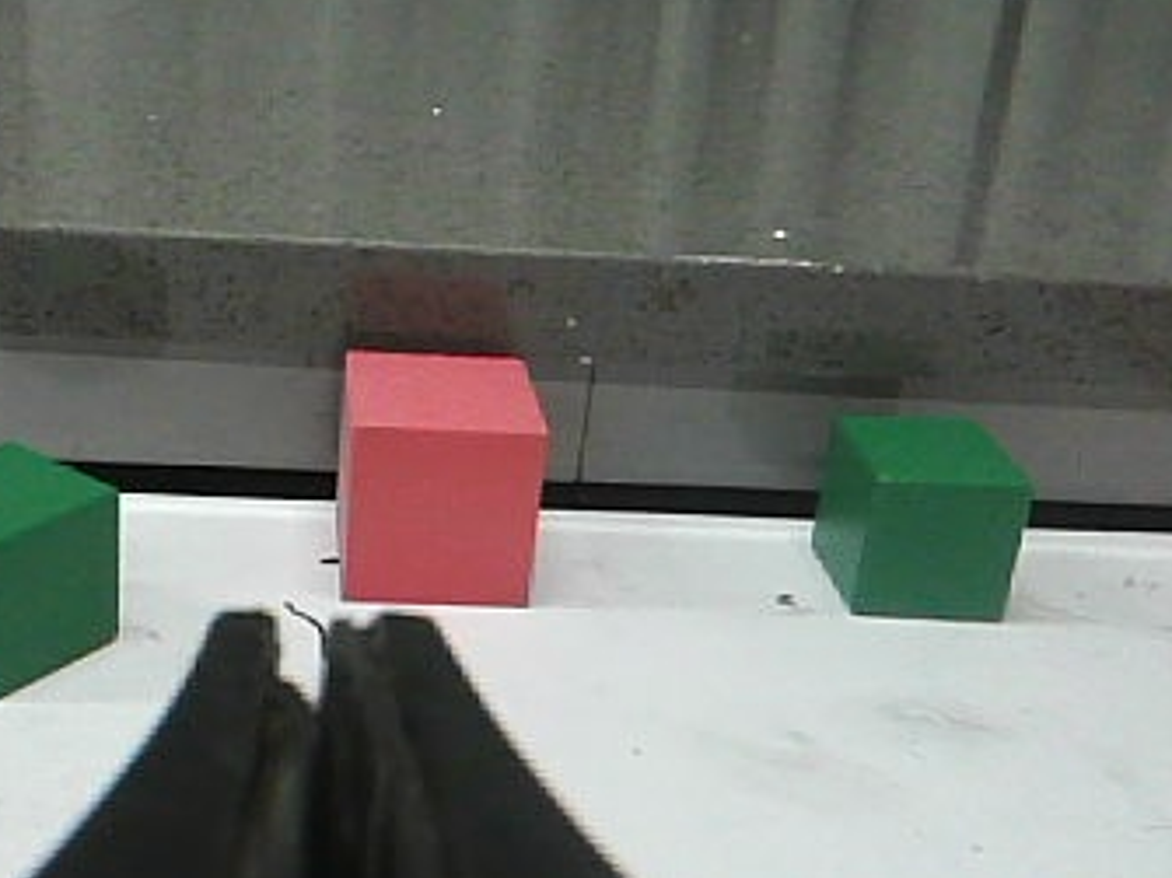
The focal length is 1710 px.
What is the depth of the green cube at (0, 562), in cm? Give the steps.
Real span ≈ 7.3 cm
Endpoints: (0, 445), (0, 697)
Span in pixels = 697 − 445 = 252 px
Depth = focal length × real span ÷ span in pixels = 1710 × 7.3 ÷ 252 = 49.5 cm
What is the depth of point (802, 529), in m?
0.596
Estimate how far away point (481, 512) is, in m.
0.521
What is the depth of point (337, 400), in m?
0.587
